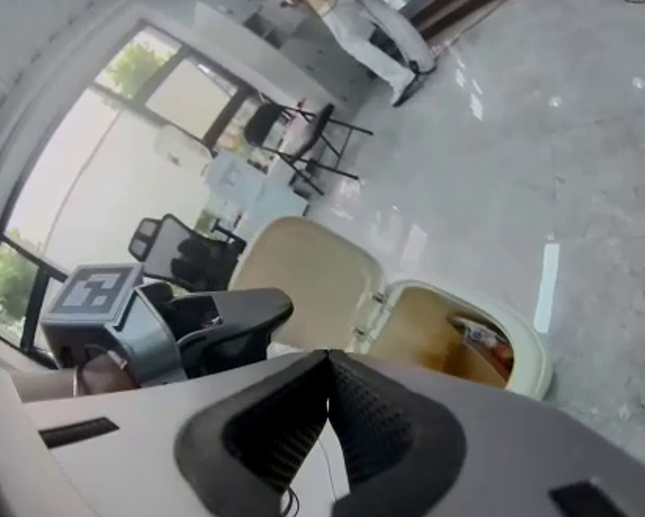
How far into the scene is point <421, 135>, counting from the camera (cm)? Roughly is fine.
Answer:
108 centimetres
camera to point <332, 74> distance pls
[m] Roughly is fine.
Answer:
1.87 metres
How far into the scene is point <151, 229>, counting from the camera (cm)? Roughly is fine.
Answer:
151 centimetres
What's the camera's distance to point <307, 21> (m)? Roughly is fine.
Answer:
1.66 metres
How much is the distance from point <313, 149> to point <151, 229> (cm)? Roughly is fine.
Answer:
153 centimetres
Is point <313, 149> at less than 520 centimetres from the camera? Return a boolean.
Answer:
True
